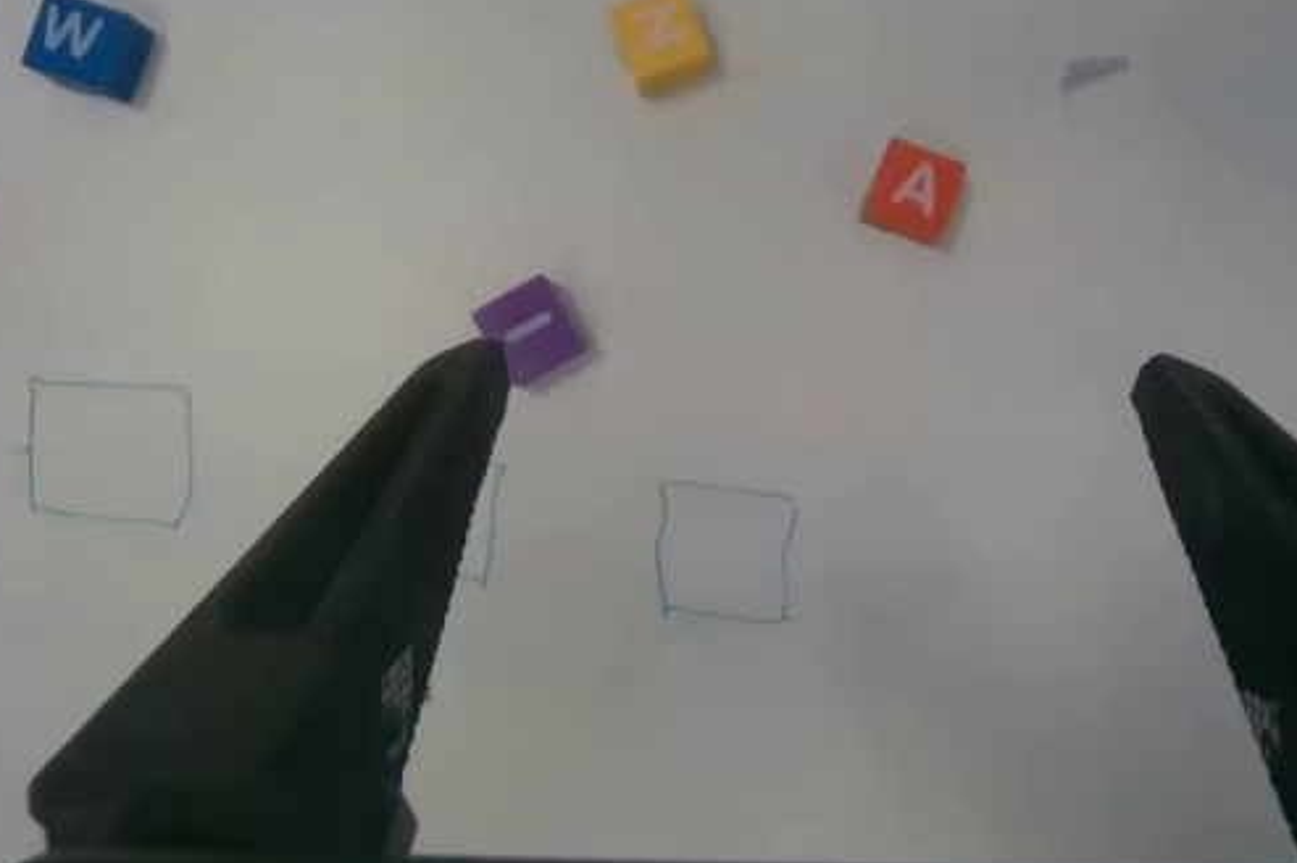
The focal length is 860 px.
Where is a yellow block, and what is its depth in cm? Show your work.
Position in the image: (659, 38)
Opposite edges: (619, 55), (703, 24)
Apparent span = √((703 - 619)² + (55 - 24)²) = 90 px
Physical span ≈ 3.3 cm
Depth = focal length · physical span / apparent span = 860 · 3.3 / 90 = 31.5 cm
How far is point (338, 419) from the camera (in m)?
0.315
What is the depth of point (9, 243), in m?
0.312
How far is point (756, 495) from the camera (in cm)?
32.1
